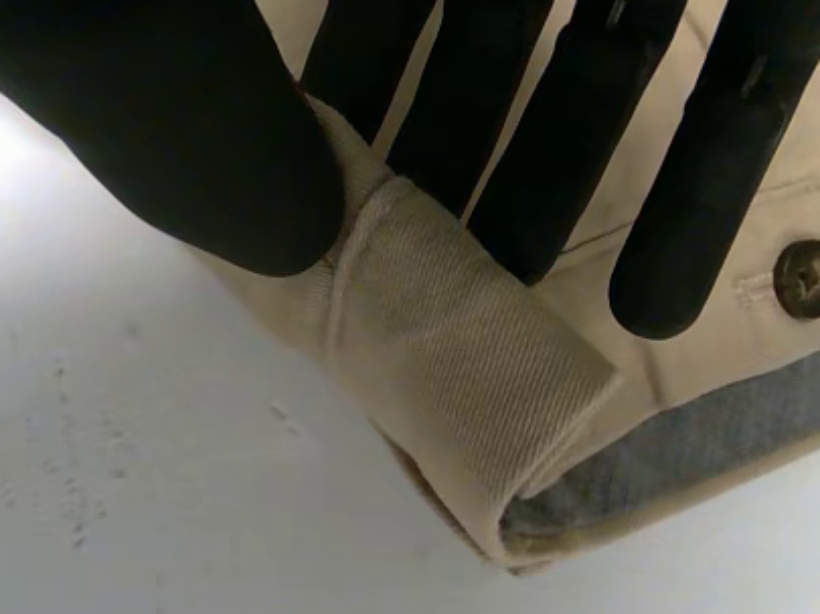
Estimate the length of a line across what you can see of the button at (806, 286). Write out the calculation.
Physical span: about 2.0 cm
Endpoints: (806, 240), (806, 319)
Apparent span = 319 - 240 = 79 px
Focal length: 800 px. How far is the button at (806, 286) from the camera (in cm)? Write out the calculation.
Depth = focal length * physical span / apparent span = 800 * 2.0 / 79 = 20.3 cm
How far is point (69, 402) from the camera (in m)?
0.15
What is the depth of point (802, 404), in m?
0.19
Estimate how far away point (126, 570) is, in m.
0.15
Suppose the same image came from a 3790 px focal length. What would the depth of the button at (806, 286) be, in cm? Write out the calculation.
Depth = focal length * physical span / apparent span = 3790 * 2.0 / 79 = 95.9 cm
